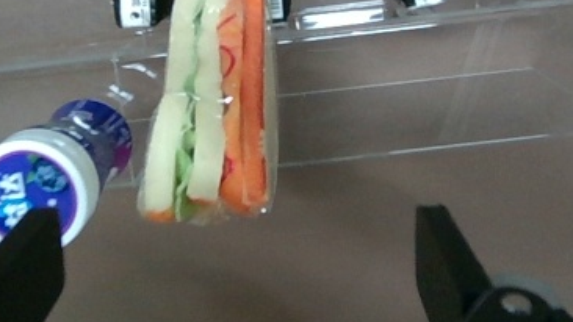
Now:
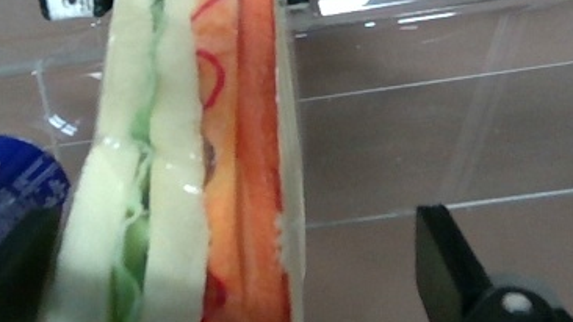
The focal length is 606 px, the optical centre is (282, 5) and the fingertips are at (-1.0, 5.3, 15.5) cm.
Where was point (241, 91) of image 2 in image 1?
[244, 68]
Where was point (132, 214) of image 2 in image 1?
[186, 127]
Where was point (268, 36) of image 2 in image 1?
[260, 40]
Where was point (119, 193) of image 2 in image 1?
[179, 116]
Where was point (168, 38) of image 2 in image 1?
[203, 38]
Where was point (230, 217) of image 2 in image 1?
[237, 130]
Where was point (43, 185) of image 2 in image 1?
[117, 129]
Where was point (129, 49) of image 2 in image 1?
[181, 44]
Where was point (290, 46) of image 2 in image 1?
[273, 46]
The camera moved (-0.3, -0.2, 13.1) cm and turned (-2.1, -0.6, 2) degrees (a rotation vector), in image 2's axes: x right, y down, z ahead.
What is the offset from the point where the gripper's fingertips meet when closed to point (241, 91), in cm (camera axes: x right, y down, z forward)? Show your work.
Match in image 1: (244, 68)
Lens distortion: small
With the camera's turn undone = (244, 68) rotated by (2.1, 0.6, -2) degrees = (252, 47)
Disparity in y = 47 − 91 = -44 px
Pixels from centre = 47 − 5 = 42 px
Depth = (focal length × move down − pixels from centre × move ahead) / disparity = (606 × (-0.2) − 42 × 13.1) / (-44) = (-121.2 − 550.2) / (-44) = -671.4 / (-44) = 15.3 cm
Right of the camera = (x − centre x) × depth / focal length = (241 − 282) × 15.3 / 606 = -1.0 cm
Down from the camera = (y − centre y) × depth / focal length = (91 − 5) × 15.3 / 606 = 2.2 cm
From the fingertips = (right, down, depth) − fingertips = (-1.0, 2.2, 15.3) − (-1.0, 5.3, 15.5) = (0.0, -3.1, -0.2) cm
Between the fingers? no
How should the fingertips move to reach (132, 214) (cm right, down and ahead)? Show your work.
Match in image 1: (186, 127)
Lens distortion: small
With the camera's turn undone = (186, 127) rotated by (2.1, 0.6, -2) degrees = (197, 107)
Disparity in y = 107 − 214 = -107 px
Pixels from centre = 107 − 5 = 102 px
Depth = (focal length × move down − pixels from centre × move ahead) / disparity = (606 × (-0.2) − 102 × 13.1) / (-107) = (-121.2 − 1336.2) / (-107) = -1457.4 / (-107) = 13.6 cm
Right of the camera = (x − centre x) × depth / focal length = (132 − 282) × 13.6 / 606 = -3.4 cm
Down from the camera = (y − centre y) × depth / focal length = (214 − 5) × 13.6 / 606 = 4.7 cm
From the fingertips = (right, down, depth) − fingertips = (-3.4, 4.7, 13.6) − (-1.0, 5.3, 15.5) = (-2.4, -0.6, -1.9) cm
Between the fingers? maybe
